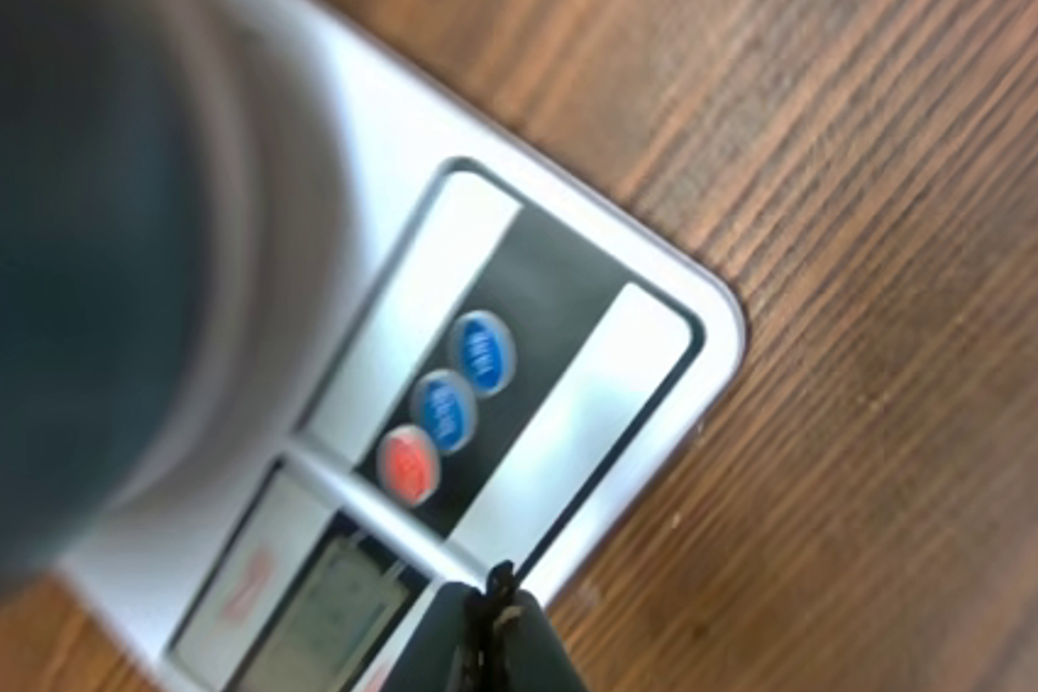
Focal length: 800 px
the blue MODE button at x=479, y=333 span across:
1.2 cm
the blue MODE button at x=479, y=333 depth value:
14.8 cm
